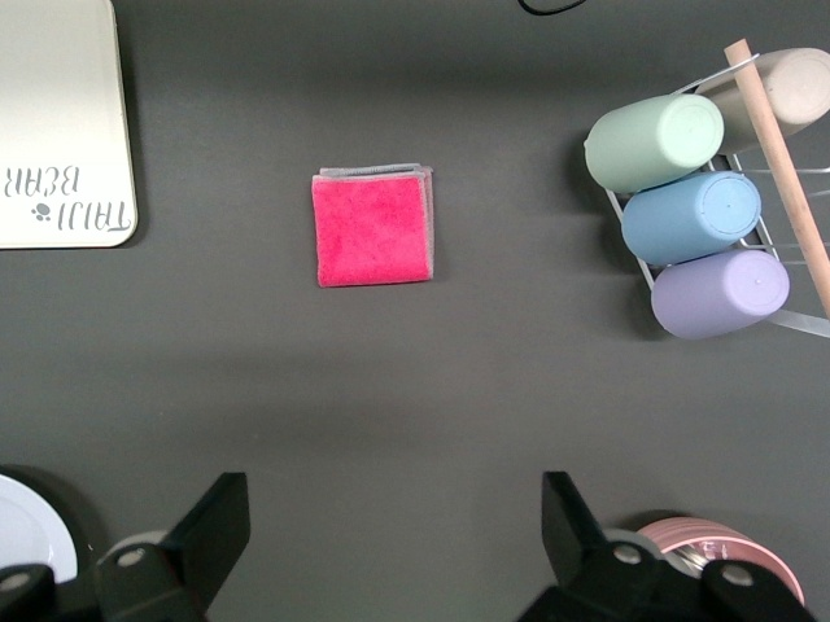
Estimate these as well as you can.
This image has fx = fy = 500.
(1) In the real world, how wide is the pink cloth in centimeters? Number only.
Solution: 11.9
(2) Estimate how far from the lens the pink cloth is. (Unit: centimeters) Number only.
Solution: 51.3
